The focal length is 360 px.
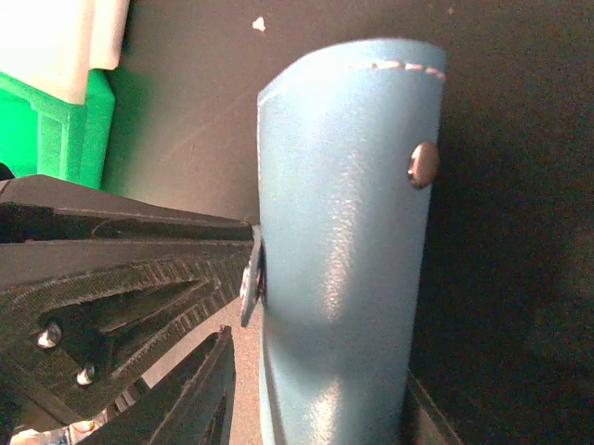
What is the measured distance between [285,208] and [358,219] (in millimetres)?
15

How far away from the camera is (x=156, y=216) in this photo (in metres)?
0.12

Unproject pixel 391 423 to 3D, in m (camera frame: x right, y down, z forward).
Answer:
(0.017, 0.035, 0.063)

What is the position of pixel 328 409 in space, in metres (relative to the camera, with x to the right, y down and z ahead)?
(0.006, 0.031, 0.061)

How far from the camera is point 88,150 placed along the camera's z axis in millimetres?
251

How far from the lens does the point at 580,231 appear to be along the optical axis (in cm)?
6.2

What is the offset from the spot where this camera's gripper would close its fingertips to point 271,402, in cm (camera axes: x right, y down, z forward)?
(-0.7, 0.4, -2.1)

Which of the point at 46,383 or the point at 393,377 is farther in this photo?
the point at 46,383

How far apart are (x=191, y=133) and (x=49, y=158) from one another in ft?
0.44

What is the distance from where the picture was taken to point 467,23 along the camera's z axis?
71mm

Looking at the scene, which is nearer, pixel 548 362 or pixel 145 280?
pixel 548 362

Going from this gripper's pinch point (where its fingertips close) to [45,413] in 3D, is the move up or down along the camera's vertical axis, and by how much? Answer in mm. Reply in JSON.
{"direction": "down", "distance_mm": 25}

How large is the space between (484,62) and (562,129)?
0.02 metres

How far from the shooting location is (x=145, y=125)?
8.26 inches

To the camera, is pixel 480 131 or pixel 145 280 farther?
pixel 145 280

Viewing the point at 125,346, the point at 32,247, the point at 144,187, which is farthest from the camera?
the point at 144,187

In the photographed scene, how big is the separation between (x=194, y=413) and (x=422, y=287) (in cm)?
5.6

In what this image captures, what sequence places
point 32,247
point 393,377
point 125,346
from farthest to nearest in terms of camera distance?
point 125,346
point 32,247
point 393,377

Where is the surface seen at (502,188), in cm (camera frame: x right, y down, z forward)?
(4.1, -0.7, 7.0)

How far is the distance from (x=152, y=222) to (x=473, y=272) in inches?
3.65

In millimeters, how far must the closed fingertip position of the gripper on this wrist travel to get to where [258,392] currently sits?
69

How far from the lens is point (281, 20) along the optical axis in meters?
0.11

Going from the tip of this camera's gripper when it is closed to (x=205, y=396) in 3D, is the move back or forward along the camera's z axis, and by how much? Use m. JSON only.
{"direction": "back", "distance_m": 0.026}

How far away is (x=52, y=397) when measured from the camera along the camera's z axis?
0.11 meters

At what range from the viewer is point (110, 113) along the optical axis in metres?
0.25

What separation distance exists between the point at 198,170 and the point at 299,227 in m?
0.12

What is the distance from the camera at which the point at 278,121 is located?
0.208ft
